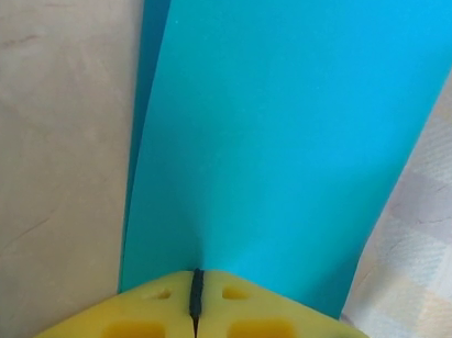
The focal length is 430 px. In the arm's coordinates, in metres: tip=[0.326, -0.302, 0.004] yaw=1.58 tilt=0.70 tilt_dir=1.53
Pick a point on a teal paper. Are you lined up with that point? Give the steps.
Teal paper: at (311, 42)
Where the gripper would land if lowered straight down: (193, 295)
Error right in the image ≈ 0.024 m
Error up in the image ≈ 0.052 m
Image right, in the arm's axes = (cos(yaw), sin(yaw)) = (cos(1.58), sin(1.58)) = (-0.009, 1.000)
Image up, in the arm's axes = (-sin(yaw), cos(yaw)) = (-1.000, -0.009)
Move = error right × image right + error up × image up = 0.024 × (-0.009, 1.000) + 0.052 × (-1.000, -0.009) = (-0.052, 0.024) m
Target = tip + move = (0.326, -0.302) + (-0.052, 0.024) = (0.274, -0.278) m
Length of the move = √((-0.052)² + 0.024²) = 0.057 m
Lined up (within 0.02 m)? 0.057 ≥ 0.02, so no
